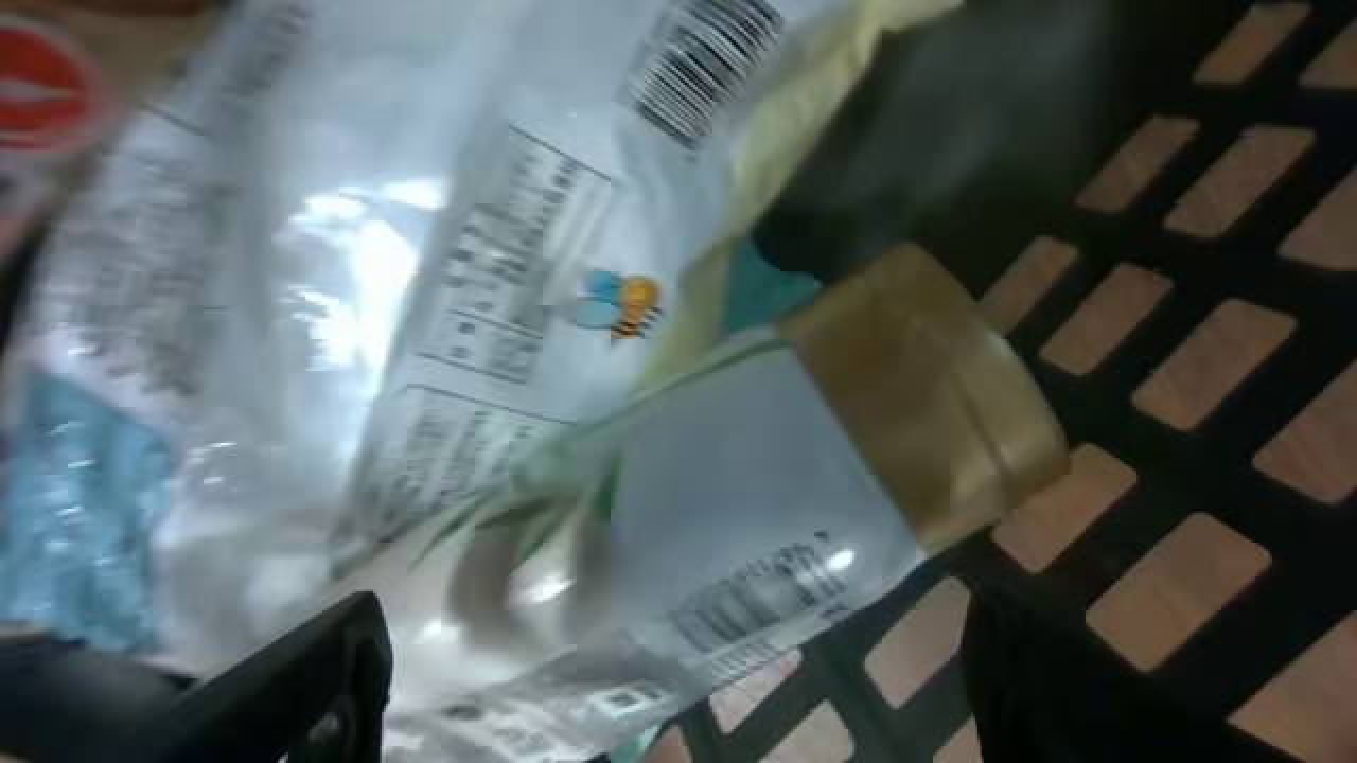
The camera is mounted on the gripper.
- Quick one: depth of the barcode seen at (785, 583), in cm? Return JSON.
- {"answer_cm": 10.7}
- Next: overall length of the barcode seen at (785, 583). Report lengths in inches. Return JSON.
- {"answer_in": 1.0}
